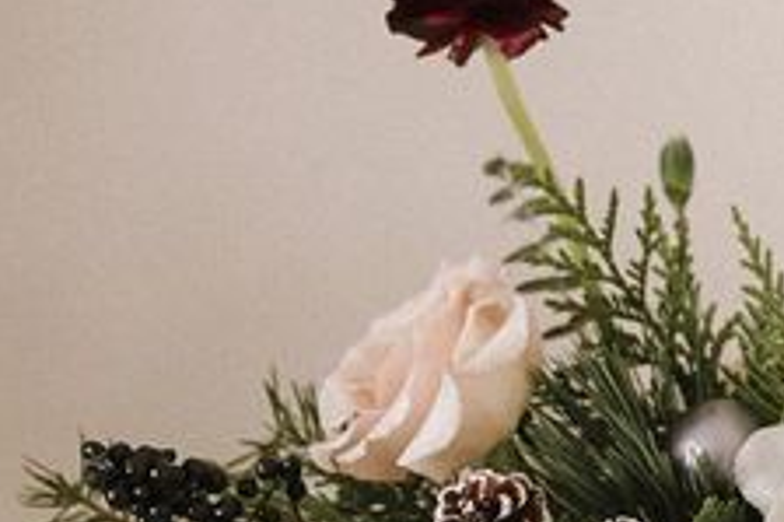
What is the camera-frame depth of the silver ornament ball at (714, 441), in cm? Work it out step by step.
Edge pixels: (730, 399), (694, 479)
Actual size across the line of sight: about 2.8 cm
Apparent size = sqrt((730 - 694)^2 + (479 - 399)^2) = 88 px
Focal length: about 2700 px
Depth = focal length * actual size / apparent size = 2700 * 2.8 / 88 = 85.9 cm
